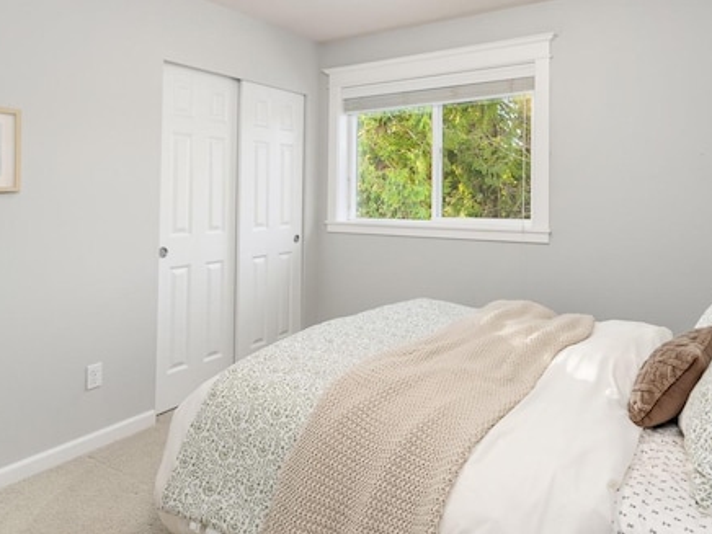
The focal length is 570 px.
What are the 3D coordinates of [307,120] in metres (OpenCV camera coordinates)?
(-0.34, -1.08, 4.22)

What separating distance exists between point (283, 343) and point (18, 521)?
4.03 ft

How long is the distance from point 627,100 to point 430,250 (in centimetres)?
148

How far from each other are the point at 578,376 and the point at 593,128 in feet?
6.07

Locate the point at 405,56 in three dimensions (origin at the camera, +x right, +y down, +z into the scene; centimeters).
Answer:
(34, -140, 379)

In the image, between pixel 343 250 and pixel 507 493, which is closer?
pixel 507 493

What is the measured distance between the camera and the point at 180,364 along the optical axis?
345 cm

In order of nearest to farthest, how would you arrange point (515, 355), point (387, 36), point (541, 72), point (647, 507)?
point (647, 507)
point (515, 355)
point (541, 72)
point (387, 36)

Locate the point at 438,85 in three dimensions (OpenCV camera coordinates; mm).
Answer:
(541, -1177, 3683)

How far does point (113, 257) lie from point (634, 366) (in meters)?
2.49

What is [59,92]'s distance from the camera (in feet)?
8.99

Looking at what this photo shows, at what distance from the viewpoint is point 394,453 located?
56.1 inches

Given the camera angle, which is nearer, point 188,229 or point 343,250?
point 188,229

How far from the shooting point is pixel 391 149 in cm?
407

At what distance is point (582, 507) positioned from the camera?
3.92ft

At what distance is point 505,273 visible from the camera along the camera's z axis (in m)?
3.47

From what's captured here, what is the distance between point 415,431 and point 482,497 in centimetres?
25

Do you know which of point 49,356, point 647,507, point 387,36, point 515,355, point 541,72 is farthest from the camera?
point 387,36

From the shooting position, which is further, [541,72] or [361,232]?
[361,232]

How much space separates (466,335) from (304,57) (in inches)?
107

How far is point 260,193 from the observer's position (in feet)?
12.7

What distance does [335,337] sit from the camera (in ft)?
7.38

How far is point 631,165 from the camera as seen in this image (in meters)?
3.03
